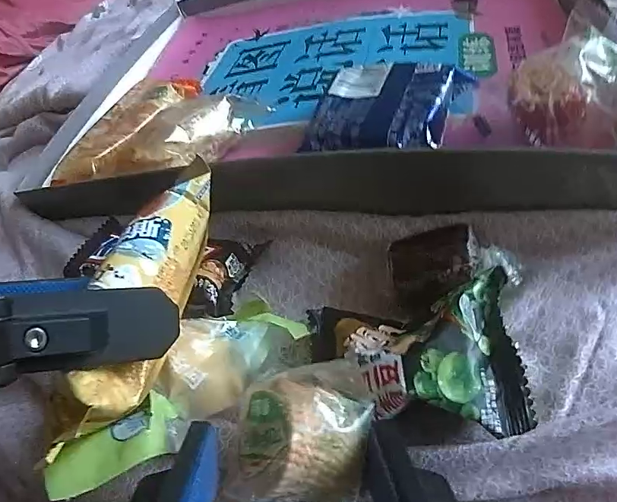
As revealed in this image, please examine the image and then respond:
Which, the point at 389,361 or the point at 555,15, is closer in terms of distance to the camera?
the point at 389,361

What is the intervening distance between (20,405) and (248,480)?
0.12m

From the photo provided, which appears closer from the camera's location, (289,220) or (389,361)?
(389,361)

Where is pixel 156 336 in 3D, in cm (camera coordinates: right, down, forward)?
(-3.9, 2.2, 11.5)

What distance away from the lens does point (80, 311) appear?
97mm

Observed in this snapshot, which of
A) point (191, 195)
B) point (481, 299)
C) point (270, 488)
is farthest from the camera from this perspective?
point (191, 195)

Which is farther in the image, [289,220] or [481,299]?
[289,220]

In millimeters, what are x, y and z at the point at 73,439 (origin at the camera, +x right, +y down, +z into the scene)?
(-64, 50, 108)

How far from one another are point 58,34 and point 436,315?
0.78 meters

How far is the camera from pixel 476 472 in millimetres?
104

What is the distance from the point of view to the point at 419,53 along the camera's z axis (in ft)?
0.76

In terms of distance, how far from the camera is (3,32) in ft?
1.86

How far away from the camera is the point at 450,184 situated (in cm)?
14.7

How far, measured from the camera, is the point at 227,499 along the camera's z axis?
0.397ft

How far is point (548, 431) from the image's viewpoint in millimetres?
107

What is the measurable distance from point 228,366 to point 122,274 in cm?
4.3

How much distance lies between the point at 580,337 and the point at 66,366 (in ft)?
0.46

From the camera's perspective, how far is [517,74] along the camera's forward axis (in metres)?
0.15

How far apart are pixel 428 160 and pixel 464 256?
3.2cm

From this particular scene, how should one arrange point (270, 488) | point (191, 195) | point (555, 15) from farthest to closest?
point (555, 15) > point (191, 195) > point (270, 488)

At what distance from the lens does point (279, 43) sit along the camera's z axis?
287mm

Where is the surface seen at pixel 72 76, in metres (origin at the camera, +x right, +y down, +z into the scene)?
(-0.186, -0.146, 0.324)

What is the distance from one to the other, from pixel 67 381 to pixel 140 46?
287mm
